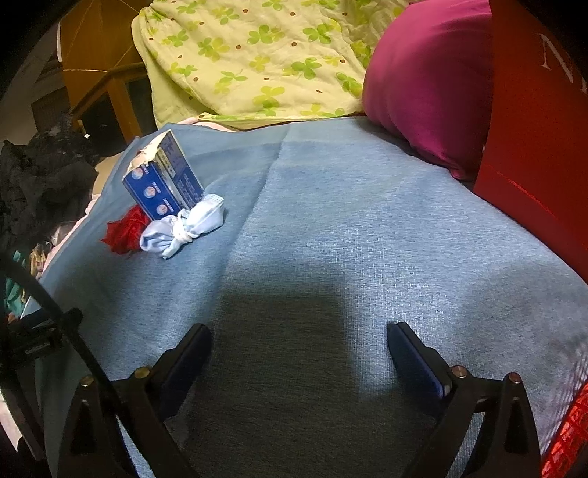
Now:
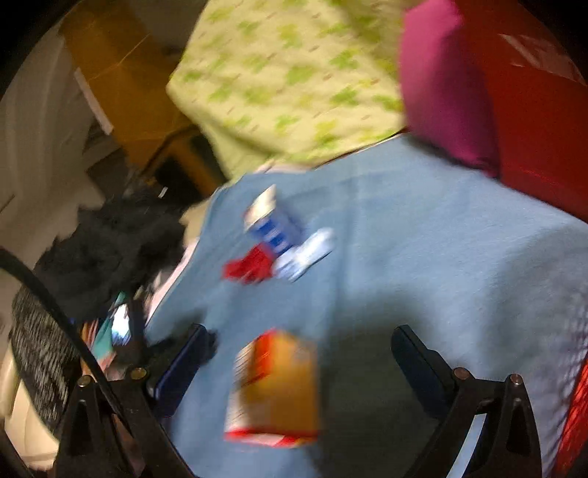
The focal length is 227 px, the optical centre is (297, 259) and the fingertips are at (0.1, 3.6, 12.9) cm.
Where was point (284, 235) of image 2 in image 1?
[168, 197]
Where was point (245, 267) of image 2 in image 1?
[119, 232]
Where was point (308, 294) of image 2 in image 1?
[182, 277]
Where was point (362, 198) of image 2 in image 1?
[284, 165]
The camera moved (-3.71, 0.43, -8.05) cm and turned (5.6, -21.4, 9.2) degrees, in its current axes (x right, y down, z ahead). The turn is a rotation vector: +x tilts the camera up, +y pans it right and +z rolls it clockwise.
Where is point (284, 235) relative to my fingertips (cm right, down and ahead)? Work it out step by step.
Same point in image 1: (168, 197)
Lens distortion: too large to triangulate
Depth by eye ≈ 30.4 cm
Right of the camera = (x - centre x) × depth / focal length = (284 - 297) × 30.4 / 227 = -1.7 cm
Down from the camera = (y - centre y) × depth / focal length = (235 - 259) × 30.4 / 227 = -3.2 cm
From the fingertips = (right, down, depth) - fingertips = (-1.7, -3.2, 30.4) - (0.1, 3.6, 12.9) = (-1.8, -6.8, 17.5) cm
Between the fingers? no
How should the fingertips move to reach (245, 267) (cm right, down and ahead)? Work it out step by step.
Same point in image 1: (119, 232)
Lens distortion: too large to triangulate
Depth by eye ≈ 34.2 cm
Right of the camera ≈ -8.1 cm
Down from the camera ≈ 1.3 cm
From the fingertips = (right, down, depth) - fingertips = (-8.1, 1.3, 34.2) - (0.1, 3.6, 12.9) = (-8.2, -2.3, 21.3) cm
Between the fingers? no
